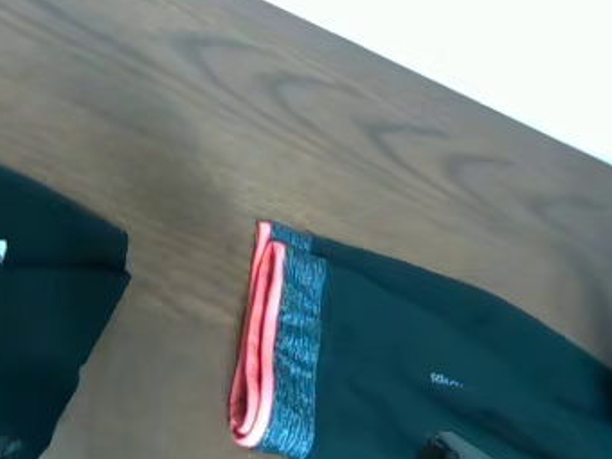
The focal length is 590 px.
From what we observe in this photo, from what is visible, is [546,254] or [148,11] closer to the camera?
[148,11]

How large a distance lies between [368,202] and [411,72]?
184mm

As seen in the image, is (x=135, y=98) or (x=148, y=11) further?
(x=148, y=11)

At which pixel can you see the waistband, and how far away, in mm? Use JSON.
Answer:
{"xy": [272, 355], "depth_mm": 419}

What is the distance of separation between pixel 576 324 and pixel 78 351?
490 millimetres

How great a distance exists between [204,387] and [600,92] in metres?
0.52

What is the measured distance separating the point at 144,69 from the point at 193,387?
11.00 inches

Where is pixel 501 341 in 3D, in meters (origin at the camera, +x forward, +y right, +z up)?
(0.550, 0.173, -0.101)

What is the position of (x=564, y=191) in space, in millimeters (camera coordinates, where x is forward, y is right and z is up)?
(694, 282, 41)

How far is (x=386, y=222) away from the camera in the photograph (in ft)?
1.84

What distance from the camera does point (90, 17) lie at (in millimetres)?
503

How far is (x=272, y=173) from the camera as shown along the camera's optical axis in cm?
52.4

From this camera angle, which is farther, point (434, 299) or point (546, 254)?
point (546, 254)

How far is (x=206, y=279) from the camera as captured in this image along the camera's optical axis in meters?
0.45

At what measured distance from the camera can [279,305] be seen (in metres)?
0.44

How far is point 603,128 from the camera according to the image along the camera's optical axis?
71.0 centimetres

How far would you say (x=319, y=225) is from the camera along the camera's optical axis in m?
0.52

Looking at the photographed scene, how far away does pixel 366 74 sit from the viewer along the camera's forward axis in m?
0.63
